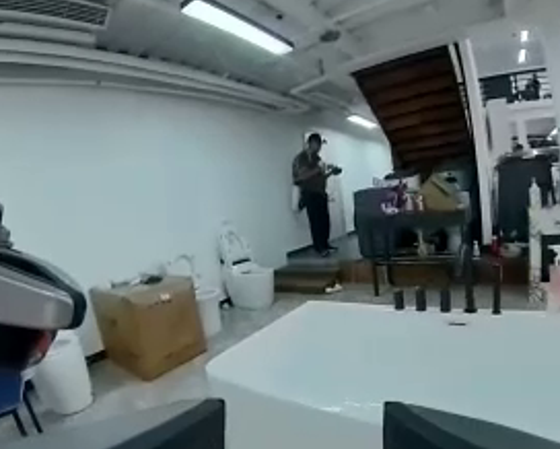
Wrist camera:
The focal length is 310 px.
Length of the straight line joining the surface at 433,186 and the surface at 513,56?
A. 2.94 m
B. 6.29 m
C. 28.83 m
D. 13.46 m
Answer: B
Estimate the extra distance from the camera to the surface at 433,186 compared with the surface at 530,295.
A. 0.54 m
B. 0.87 m
C. 1.42 m
Answer: B
How far away does the surface at 248,29 sit from the point where this was shot?
A. 2.34 m
B. 7.96 m
C. 4.32 m
D. 14.68 m
Answer: A
In terms of distance to the camera, which is greater: the surface at 513,56 or the surface at 340,44?
A. the surface at 340,44
B. the surface at 513,56
Answer: B
depth of the surface at 408,233
A. 5.75 m
B. 3.53 m
Answer: B
how far away is the surface at 396,347 from the camera in this shot
A. 9.78 m
B. 2.32 m
C. 4.76 m
D. 1.13 m
Answer: D
